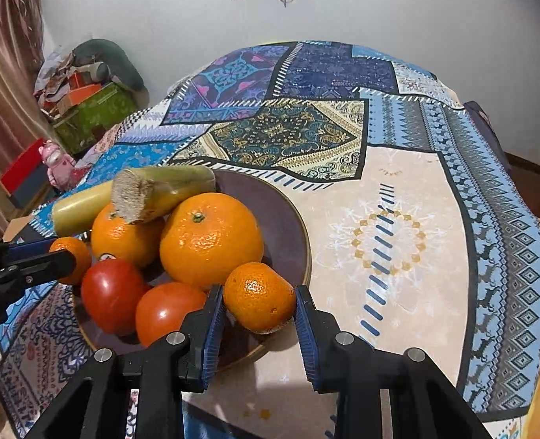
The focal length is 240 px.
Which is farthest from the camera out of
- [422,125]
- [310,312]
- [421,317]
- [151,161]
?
[151,161]

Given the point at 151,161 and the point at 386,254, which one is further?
the point at 151,161

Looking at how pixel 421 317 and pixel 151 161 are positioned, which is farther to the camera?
pixel 151 161

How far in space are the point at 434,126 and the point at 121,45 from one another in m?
1.71

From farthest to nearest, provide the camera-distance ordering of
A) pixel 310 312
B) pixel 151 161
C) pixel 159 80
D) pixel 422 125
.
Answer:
pixel 159 80, pixel 151 161, pixel 422 125, pixel 310 312

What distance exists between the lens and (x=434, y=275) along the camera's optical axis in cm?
12.7

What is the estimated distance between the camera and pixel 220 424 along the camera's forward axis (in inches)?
3.89

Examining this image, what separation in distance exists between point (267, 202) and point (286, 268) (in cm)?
6.4

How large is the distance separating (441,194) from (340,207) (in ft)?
0.30

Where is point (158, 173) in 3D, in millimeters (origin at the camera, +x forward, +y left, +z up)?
(132, 66, 28)

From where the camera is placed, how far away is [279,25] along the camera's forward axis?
3.096ft

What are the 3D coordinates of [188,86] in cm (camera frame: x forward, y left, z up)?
(43.0, 16.4, 27.8)

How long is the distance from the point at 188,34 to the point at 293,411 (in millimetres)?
1538

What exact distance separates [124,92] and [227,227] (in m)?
1.68

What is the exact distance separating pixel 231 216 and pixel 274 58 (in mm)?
430

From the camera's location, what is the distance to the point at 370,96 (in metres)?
0.32

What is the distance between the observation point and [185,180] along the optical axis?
0.16m

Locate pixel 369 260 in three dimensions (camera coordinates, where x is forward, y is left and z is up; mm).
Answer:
(154, -68, -27)

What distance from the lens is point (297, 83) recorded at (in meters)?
0.37

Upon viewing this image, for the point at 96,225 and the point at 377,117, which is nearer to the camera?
the point at 96,225

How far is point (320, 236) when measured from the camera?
180mm

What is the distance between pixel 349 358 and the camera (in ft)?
0.20

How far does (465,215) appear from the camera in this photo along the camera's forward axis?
0.465ft
